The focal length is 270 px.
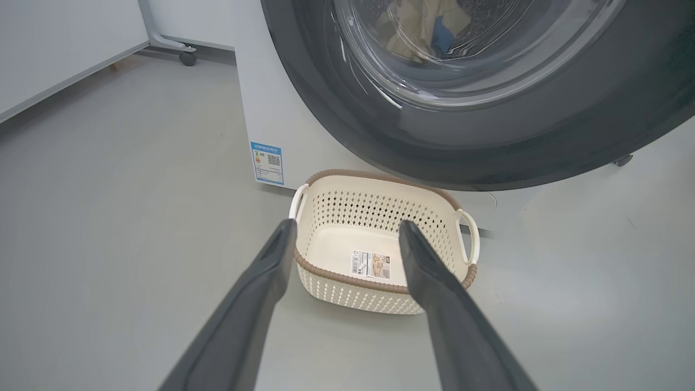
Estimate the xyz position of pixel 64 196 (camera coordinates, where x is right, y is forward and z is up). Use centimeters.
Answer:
(-64.1, 56.4, -0.9)

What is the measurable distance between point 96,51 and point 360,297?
1.156 meters

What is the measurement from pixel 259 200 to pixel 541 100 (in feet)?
1.813

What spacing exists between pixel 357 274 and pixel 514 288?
321mm

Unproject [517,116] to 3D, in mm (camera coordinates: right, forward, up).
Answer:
(234, 355, 104)

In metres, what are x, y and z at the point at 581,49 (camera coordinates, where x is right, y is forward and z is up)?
(0.278, 0.297, 0.171)

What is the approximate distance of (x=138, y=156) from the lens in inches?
26.70

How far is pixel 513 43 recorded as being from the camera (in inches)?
13.79

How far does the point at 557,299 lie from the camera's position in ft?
1.694

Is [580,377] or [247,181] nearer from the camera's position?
[580,377]

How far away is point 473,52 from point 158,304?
649 mm

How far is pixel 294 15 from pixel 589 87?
38.4 centimetres

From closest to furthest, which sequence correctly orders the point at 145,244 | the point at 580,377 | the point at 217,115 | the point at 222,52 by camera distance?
the point at 580,377, the point at 145,244, the point at 217,115, the point at 222,52

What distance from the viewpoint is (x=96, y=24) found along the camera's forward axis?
0.800m

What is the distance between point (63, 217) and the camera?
527 mm

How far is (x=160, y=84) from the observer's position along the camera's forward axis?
951 millimetres

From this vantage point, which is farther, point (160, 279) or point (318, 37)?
point (160, 279)

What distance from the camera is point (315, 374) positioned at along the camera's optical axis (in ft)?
1.273

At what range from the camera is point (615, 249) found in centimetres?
62.8

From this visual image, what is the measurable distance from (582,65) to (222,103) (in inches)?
36.97

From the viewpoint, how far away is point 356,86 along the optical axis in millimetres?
388

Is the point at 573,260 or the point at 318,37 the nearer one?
the point at 318,37

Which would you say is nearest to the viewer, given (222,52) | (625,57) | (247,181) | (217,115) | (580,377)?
(625,57)
